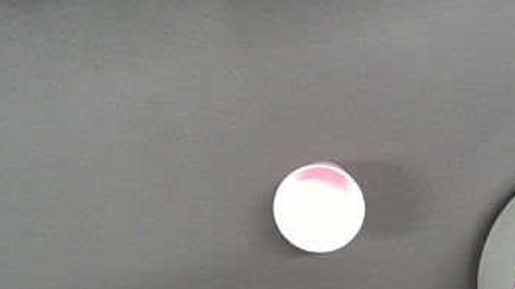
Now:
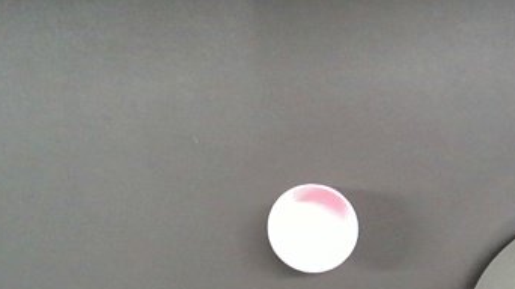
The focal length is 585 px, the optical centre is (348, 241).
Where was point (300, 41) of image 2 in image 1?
[279, 16]
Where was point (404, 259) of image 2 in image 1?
[411, 223]
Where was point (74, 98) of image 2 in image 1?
[57, 105]
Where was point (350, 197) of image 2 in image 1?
[351, 171]
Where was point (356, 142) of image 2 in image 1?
[349, 113]
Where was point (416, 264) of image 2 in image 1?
[424, 226]
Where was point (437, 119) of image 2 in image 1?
[428, 79]
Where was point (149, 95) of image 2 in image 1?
[133, 92]
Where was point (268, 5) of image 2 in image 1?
out of view
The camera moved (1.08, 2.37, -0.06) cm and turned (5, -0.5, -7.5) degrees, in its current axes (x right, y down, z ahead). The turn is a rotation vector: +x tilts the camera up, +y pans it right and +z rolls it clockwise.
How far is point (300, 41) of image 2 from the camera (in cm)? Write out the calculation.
In image 1: (279, 16)
Lens distortion: small
Without the rotation = (279, 16) rotated by (-5, 0.5, 7.5) degrees = (312, 66)
Disparity in y = 66 − 41 = 25 px
Pixels from centre = 66 − 241 = -175 px
Depth = (focal length × move down − pixels from centre × move ahead) ÷ disparity = (585 × 2.37 − (-175) × (-0.06)) ÷ 25 = (1386.45 − 10.5) ÷ 25 = 1375.95 ÷ 25 = 55.0 cm
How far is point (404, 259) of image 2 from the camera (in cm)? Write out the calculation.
In image 1: (411, 223)
Lens distortion: small
Without the rotation = (411, 223) rotated by (-5, 0.5, 7.5) degrees = (415, 283)
Disparity in y = 283 − 259 = 24 px
Pixels from centre = 283 − 241 = 42 px
Depth = (focal length × move down − pixels from centre × move ahead) ÷ disparity = (585 × 2.37 − 42 × (-0.06)) ÷ 24 = (1386.45 − (-2.52)) ÷ 24 = 1388.97 ÷ 24 = 57.9 cm
